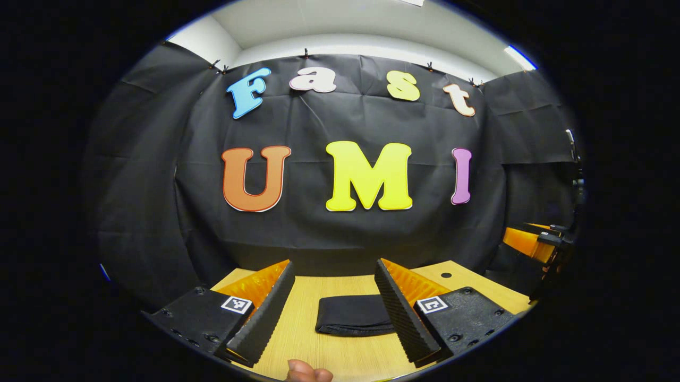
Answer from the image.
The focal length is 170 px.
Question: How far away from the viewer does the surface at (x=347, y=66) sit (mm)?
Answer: It's about 511 millimeters away.

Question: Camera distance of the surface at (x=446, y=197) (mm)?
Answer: Roughly 553 millimeters from the viewpoint.

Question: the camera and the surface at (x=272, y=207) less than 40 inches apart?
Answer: yes

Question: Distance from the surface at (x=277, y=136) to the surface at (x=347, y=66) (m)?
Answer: My estimate is 0.449 meters.

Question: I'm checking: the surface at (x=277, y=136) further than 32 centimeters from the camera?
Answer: yes

